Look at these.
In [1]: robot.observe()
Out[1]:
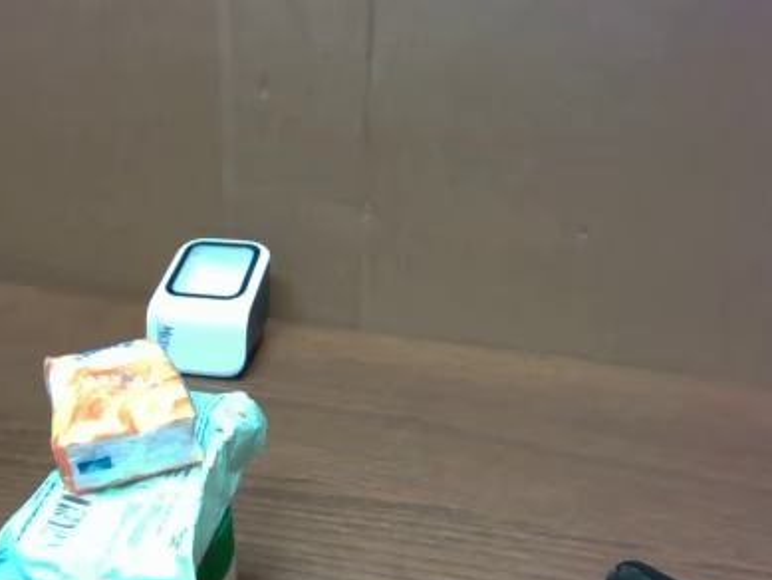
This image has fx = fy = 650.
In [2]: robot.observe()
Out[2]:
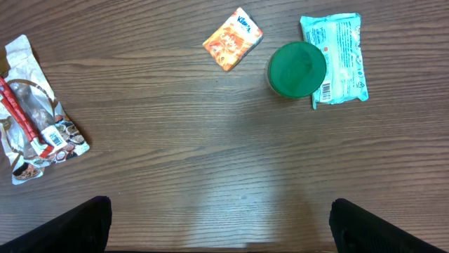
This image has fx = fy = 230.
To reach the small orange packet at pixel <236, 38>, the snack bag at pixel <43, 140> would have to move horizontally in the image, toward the right.
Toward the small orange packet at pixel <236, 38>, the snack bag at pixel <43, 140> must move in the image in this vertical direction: up.
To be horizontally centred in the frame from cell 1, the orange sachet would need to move right.
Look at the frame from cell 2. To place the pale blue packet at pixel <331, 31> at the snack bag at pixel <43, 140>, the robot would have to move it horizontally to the left in the image.
